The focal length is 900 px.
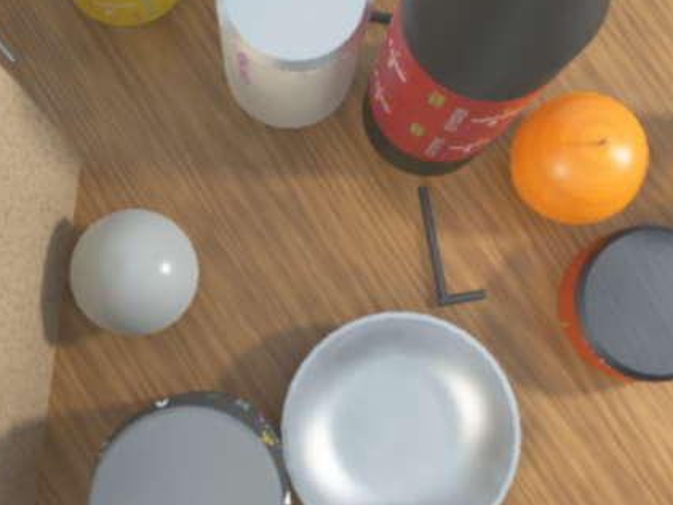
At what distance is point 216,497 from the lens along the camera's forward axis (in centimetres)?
37.4

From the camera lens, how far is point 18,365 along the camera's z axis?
0.422 meters

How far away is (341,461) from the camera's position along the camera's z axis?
1.622 feet

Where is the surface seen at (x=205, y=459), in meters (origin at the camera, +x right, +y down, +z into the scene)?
(-0.055, 0.087, 0.376)

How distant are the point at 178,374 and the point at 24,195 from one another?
0.144 meters

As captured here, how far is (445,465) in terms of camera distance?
49.9cm

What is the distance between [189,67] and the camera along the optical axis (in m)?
0.519

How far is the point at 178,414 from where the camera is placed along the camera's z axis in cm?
37.7

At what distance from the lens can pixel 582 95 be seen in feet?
1.575

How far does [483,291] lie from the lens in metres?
0.512

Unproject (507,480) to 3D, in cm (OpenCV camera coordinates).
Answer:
(9.0, 12.0, 47.9)
